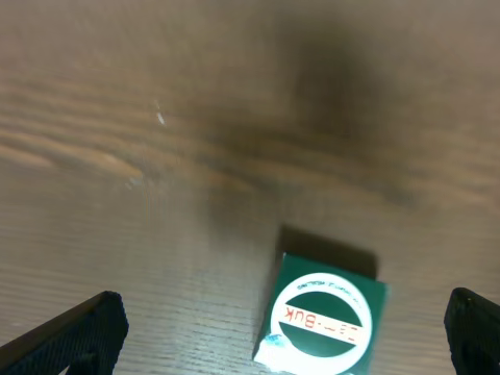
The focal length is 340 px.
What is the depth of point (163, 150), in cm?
22.5
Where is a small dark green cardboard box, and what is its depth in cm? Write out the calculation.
Pixel: (318, 336)
Endpoints: (266, 308), (375, 337)
Size in the image = √((375 - 266)² + (337 - 308)²) = 113 px
Actual size ≈ 6.3 cm
Distance = focal length · actual size / size in the image = 340 · 6.3 / 113 = 19.0 cm
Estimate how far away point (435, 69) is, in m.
0.237
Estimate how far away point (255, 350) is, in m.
0.195
